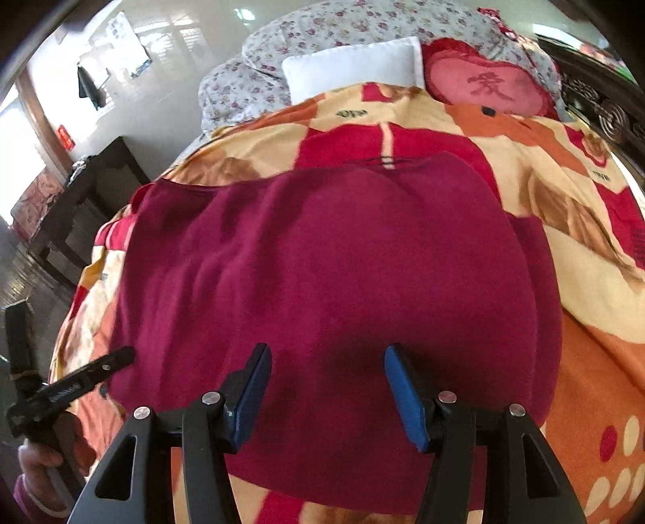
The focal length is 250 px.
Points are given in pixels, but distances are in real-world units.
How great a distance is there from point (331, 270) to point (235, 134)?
0.35m

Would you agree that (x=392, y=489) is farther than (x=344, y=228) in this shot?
No

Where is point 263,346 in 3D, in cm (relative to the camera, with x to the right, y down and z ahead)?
(-2.7, 2.7, 10.9)

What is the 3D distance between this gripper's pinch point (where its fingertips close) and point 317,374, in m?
0.01

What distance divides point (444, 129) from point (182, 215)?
37.0 cm

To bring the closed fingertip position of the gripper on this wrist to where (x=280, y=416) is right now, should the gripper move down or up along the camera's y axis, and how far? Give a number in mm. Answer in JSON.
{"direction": "down", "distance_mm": 38}

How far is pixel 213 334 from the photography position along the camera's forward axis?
163 millimetres

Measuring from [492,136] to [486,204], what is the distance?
244 mm

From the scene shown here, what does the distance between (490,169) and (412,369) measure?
0.27 meters

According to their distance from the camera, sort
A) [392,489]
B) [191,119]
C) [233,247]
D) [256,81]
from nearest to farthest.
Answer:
[392,489]
[233,247]
[256,81]
[191,119]

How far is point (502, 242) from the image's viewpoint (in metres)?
0.12

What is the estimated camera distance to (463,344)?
110 millimetres

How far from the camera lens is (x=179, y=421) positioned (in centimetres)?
6.4

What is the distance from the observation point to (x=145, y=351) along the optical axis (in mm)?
174

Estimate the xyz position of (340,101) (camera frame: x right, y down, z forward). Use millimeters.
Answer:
(29, -332, 358)

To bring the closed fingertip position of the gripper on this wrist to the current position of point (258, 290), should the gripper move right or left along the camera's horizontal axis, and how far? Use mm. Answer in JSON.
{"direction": "left", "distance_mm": 45}

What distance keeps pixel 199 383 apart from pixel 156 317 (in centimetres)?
8.7

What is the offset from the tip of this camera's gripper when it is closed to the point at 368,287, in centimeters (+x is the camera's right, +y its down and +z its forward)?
(2.4, -3.5, 1.0)

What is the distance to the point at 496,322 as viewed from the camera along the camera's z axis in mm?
107

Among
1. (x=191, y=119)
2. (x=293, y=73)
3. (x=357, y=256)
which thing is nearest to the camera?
(x=357, y=256)

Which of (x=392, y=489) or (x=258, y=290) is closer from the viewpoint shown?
(x=392, y=489)

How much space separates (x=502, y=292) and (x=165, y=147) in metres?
1.75

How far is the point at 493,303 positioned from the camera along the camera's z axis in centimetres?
11.1

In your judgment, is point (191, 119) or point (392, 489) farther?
point (191, 119)

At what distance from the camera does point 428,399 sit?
74 mm

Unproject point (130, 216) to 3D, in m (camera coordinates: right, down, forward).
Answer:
(-0.360, -0.128, 0.345)

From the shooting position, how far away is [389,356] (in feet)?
0.35
